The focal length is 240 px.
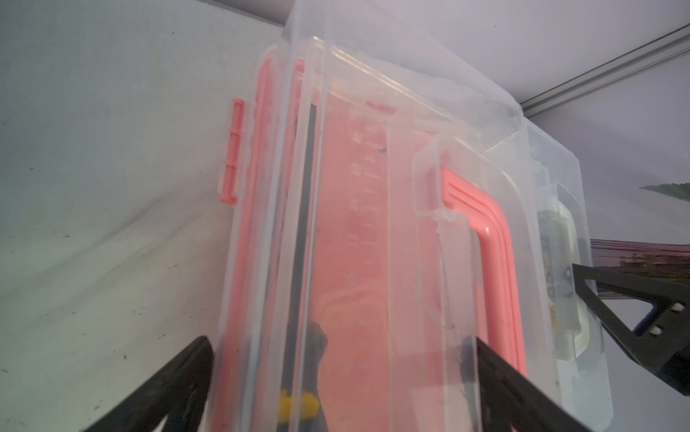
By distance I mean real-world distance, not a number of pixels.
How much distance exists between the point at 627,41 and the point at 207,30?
603 millimetres

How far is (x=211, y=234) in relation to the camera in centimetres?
18.7

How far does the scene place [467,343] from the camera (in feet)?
0.296

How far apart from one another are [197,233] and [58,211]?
75mm

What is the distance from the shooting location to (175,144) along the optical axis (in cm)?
18.4

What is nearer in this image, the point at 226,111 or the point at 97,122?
the point at 97,122

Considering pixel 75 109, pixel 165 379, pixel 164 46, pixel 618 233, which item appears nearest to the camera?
pixel 165 379

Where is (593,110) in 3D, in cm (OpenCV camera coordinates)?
(48.8, -18.4, 46.5)

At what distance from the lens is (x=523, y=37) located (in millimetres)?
345

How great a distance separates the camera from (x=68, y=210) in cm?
14.9

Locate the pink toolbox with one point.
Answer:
(358, 224)

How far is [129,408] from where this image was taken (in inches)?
2.44

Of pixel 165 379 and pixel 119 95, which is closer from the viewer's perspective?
pixel 165 379

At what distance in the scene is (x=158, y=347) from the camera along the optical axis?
0.162m

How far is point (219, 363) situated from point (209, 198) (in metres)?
0.133

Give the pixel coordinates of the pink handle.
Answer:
[493, 242]

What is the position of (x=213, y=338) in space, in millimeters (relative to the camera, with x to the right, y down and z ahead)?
(-94, 87, 179)

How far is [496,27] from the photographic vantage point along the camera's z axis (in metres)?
0.320
